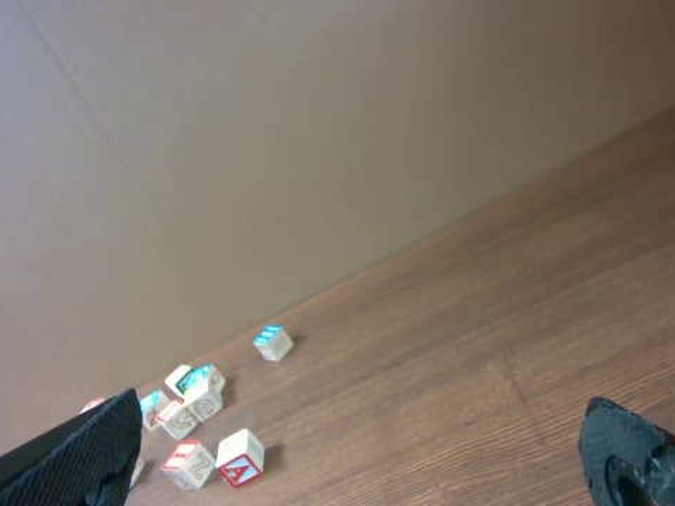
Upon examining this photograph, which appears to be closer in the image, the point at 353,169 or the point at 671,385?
the point at 671,385

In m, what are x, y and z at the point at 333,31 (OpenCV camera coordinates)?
(-0.004, -0.259, 0.531)

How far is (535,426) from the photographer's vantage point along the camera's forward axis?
292 millimetres

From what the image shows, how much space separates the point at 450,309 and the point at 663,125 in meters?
0.382

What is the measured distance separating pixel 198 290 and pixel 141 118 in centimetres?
23.6

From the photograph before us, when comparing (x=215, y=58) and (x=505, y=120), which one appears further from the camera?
(x=505, y=120)

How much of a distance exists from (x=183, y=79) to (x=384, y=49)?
0.790ft

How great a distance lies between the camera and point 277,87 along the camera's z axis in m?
0.552

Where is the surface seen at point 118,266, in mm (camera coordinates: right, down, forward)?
(-295, 18, 631)

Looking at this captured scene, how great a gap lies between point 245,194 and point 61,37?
0.874ft

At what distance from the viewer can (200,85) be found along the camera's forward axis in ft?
1.801

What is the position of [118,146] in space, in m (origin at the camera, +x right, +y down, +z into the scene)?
(-0.268, -0.131, 0.573)

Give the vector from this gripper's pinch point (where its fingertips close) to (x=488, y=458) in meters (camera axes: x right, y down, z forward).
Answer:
(0.094, 0.099, 0.196)

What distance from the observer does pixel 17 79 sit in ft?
1.777

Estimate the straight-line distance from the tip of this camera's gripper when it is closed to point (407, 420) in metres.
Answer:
0.284

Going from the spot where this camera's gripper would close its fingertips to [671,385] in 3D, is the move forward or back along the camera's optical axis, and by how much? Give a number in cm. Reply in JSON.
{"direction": "forward", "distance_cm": 17.1}

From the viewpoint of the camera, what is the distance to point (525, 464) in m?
0.273

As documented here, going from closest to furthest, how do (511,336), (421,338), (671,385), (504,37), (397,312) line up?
(671,385) → (511,336) → (421,338) → (397,312) → (504,37)

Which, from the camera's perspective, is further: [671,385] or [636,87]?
[636,87]

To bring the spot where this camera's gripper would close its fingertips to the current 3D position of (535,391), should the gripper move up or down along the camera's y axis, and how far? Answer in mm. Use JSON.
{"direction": "down", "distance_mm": 64}

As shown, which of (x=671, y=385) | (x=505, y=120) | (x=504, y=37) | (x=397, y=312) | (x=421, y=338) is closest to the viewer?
(x=671, y=385)

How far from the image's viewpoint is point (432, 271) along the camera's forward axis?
0.535m

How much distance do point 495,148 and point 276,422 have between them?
42.8cm

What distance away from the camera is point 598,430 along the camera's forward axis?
0.282 ft

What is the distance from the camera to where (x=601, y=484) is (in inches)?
3.33

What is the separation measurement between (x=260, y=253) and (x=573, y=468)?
1.523 feet

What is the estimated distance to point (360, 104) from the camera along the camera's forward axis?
562 mm
